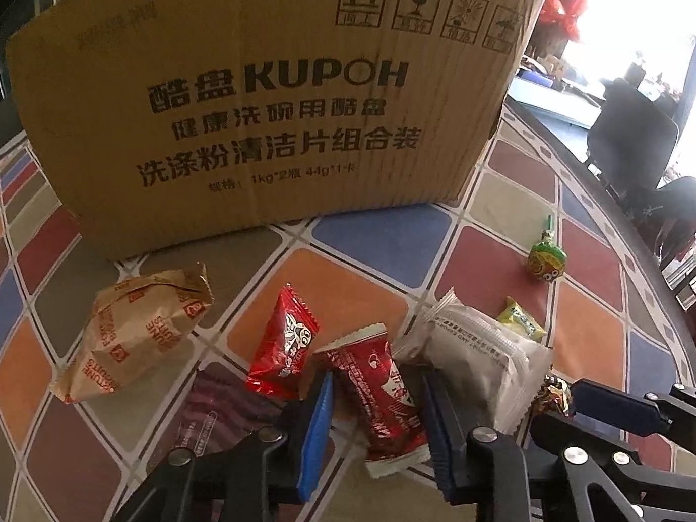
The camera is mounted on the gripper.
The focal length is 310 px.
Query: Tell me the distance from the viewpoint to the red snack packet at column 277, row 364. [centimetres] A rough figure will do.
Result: About 11 cm.
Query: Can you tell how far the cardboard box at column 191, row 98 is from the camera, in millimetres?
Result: It's roughly 81 mm from the lens.
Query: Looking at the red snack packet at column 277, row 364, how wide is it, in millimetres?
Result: Maybe 18 mm.
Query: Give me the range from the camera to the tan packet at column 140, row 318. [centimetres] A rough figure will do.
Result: Approximately 8 cm.
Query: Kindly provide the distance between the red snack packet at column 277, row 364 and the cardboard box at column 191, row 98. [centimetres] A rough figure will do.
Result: Looks like 11 cm.
